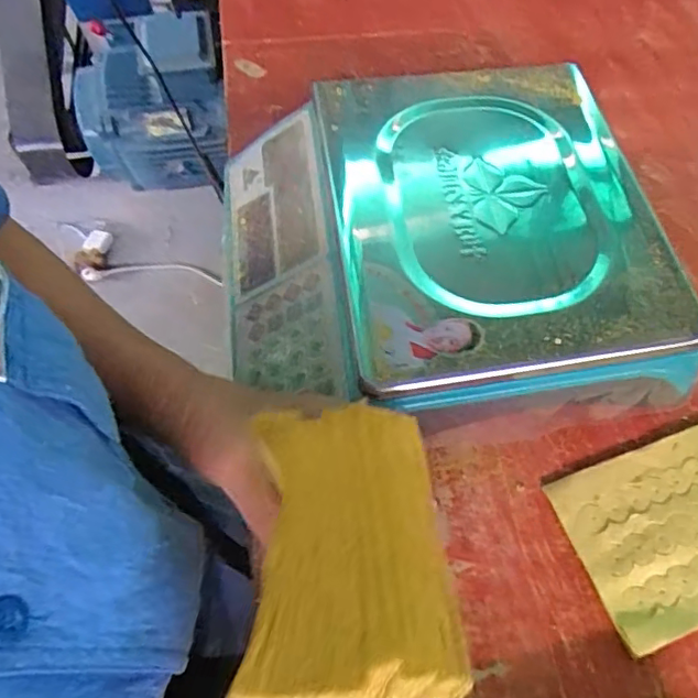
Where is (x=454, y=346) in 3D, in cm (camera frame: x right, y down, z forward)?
(6.8, 0.0, 37.4)

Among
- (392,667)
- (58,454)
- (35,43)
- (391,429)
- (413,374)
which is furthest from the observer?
(35,43)

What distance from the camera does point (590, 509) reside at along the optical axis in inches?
15.90

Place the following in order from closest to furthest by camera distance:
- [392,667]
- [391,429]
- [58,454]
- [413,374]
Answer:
[392,667]
[58,454]
[391,429]
[413,374]

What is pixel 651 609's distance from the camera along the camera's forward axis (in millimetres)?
363

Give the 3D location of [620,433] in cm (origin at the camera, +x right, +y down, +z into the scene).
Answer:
(20.9, 6.5, 43.5)

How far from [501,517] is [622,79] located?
55.1 cm

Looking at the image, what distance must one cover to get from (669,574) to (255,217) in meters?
0.411

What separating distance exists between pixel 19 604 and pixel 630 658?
0.330m

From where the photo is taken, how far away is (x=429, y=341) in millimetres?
378

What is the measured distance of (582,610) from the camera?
1.218 feet

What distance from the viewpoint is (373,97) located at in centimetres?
50.9

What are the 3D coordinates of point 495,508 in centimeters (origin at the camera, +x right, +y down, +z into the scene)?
(10.7, 11.4, 41.7)

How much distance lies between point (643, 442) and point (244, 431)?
298 millimetres

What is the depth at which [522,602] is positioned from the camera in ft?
1.248

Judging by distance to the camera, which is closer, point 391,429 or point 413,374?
point 391,429

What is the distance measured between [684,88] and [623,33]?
13.3 cm

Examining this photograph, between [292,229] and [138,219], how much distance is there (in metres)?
1.366

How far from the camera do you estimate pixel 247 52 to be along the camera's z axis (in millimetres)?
723

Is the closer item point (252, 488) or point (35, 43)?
point (252, 488)

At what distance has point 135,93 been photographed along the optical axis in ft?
4.745

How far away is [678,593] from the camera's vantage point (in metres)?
0.367

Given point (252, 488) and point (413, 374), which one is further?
point (413, 374)
